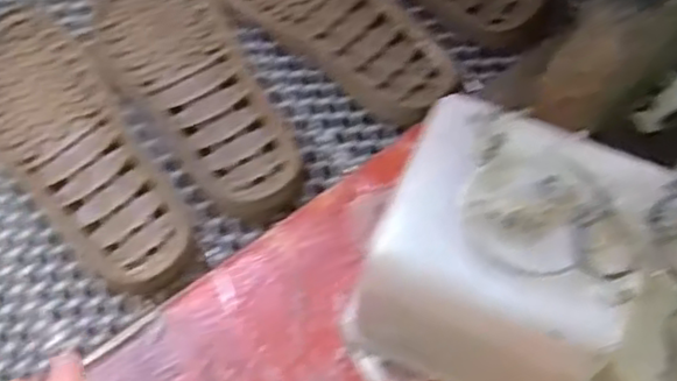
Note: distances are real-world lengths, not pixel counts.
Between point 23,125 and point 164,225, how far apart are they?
0.135m

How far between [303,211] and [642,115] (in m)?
0.228

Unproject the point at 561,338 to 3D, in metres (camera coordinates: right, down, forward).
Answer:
(0.093, 0.064, 0.340)

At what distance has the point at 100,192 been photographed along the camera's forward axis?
1.695ft

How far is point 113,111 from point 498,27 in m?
0.284

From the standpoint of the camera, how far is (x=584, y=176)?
14.64 inches

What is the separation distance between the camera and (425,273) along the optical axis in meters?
0.359

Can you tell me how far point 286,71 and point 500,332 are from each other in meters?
0.296

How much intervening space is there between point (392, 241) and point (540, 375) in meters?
0.100

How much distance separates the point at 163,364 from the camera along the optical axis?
434 millimetres

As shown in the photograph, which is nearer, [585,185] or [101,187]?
[585,185]

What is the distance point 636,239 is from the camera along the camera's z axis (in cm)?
35.0

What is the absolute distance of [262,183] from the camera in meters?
0.519

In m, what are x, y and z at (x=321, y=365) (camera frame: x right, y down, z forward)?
(-0.012, 0.105, 0.457)

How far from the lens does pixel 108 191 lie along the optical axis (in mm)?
509

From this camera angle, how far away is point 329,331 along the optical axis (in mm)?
460

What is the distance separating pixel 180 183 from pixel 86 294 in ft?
0.330

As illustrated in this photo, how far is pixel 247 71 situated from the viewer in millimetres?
577

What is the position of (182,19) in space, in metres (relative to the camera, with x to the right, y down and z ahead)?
(-0.120, -0.129, 0.587)
